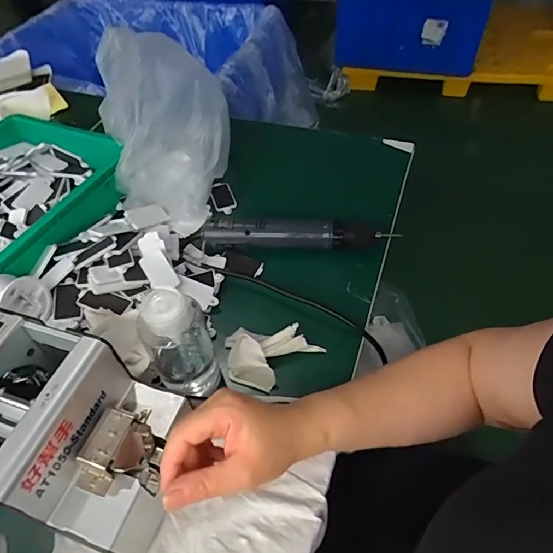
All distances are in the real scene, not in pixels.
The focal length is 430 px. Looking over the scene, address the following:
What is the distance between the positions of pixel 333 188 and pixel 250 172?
18.1cm

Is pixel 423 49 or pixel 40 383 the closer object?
pixel 40 383

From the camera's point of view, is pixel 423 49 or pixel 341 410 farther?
pixel 423 49

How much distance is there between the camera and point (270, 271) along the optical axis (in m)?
0.567

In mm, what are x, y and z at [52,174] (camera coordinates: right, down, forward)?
(-358, -162, 681)

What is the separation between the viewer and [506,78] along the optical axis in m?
2.150

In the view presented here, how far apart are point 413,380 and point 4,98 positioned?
88.4 cm

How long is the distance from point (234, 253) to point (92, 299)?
18.5cm

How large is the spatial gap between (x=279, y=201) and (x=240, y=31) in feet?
1.857

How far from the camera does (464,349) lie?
0.421m

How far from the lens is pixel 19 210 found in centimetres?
62.1

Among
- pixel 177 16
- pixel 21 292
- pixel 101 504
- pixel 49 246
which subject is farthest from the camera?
pixel 177 16

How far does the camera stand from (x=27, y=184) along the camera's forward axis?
660 mm

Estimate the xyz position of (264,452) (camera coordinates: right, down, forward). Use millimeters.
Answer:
(-9, 134, 325)

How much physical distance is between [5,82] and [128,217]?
22.91 inches

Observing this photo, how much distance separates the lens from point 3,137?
701 millimetres

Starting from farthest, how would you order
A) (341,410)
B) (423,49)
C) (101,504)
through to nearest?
1. (423,49)
2. (341,410)
3. (101,504)

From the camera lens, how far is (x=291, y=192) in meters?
0.932

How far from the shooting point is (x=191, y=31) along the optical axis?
1223mm

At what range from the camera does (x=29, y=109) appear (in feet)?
2.735

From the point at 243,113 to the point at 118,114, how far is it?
473 millimetres

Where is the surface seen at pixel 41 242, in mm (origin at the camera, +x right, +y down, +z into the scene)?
(-301, -44, 547)

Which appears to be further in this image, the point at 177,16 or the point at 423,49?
the point at 423,49
